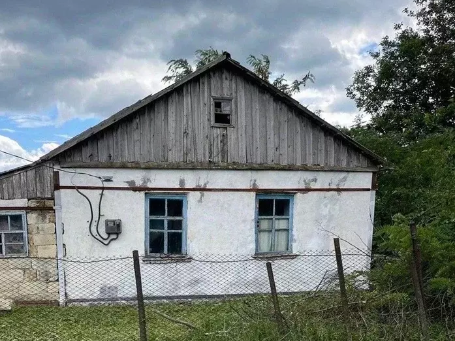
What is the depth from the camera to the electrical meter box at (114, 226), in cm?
862.5
